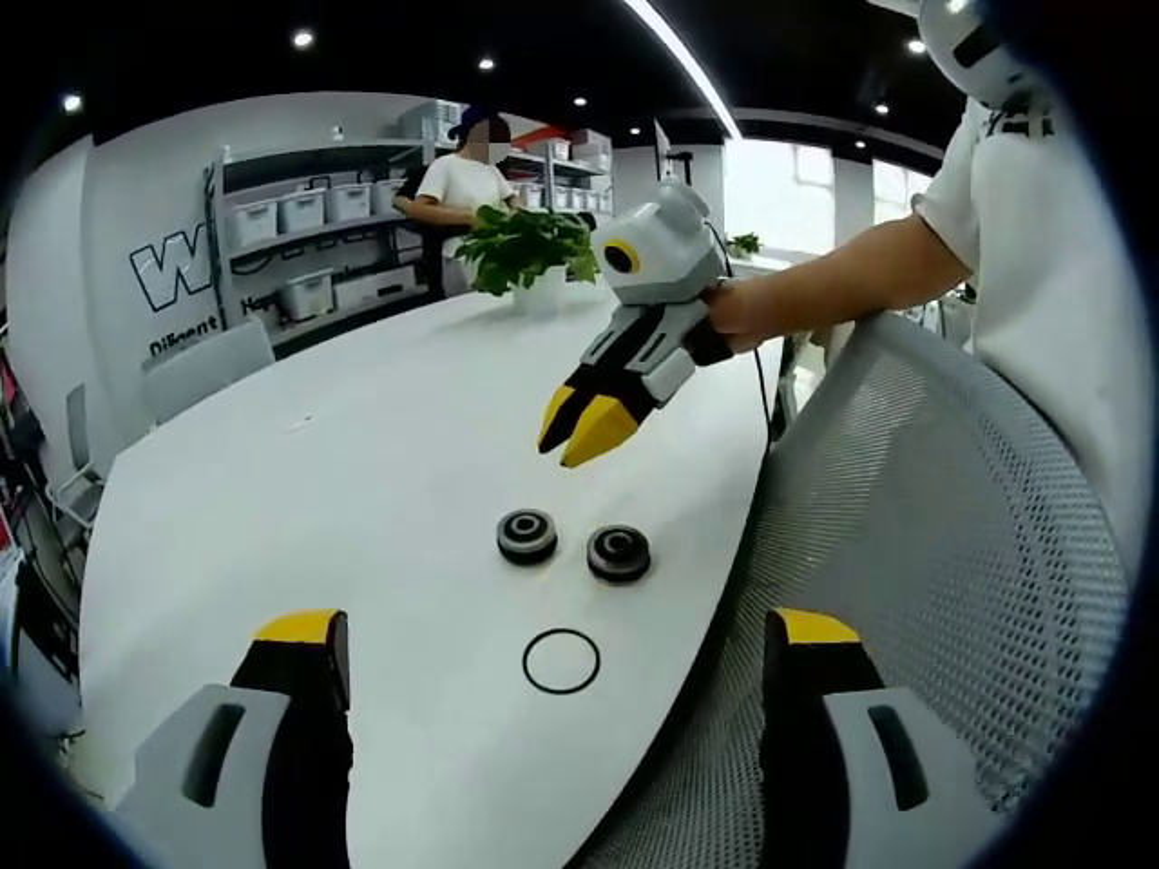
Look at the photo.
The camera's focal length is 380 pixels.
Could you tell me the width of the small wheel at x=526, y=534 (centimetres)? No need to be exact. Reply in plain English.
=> I'd say 4 centimetres.
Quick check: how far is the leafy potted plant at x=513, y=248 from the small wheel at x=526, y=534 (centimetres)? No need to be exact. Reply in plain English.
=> Just about 78 centimetres.
